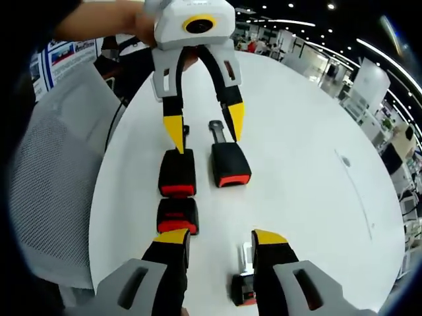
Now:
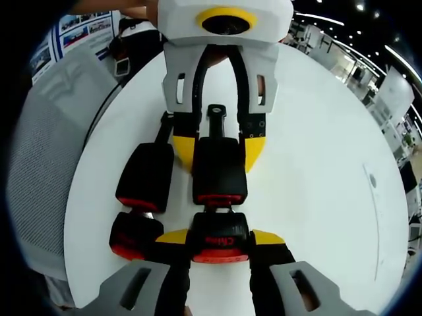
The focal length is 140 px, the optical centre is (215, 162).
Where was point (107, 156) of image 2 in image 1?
[131, 163]
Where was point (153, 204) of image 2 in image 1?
[192, 186]
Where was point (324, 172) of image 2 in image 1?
[300, 157]
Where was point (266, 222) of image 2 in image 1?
[265, 193]
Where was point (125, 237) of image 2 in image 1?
[172, 214]
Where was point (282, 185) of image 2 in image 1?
[271, 168]
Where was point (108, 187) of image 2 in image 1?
[139, 187]
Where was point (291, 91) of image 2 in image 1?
[267, 101]
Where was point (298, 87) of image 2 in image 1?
[273, 96]
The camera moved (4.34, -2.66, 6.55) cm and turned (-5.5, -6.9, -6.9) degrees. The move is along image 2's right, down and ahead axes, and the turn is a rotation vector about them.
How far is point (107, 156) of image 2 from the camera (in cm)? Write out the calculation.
Same point in image 1: (131, 163)
Lens distortion: too large to triangulate
Depth by eye ≈ 16.7 cm
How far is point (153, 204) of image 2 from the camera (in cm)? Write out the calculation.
Same point in image 1: (192, 186)
Lens distortion: too large to triangulate
Depth by eye ≈ 11.3 cm
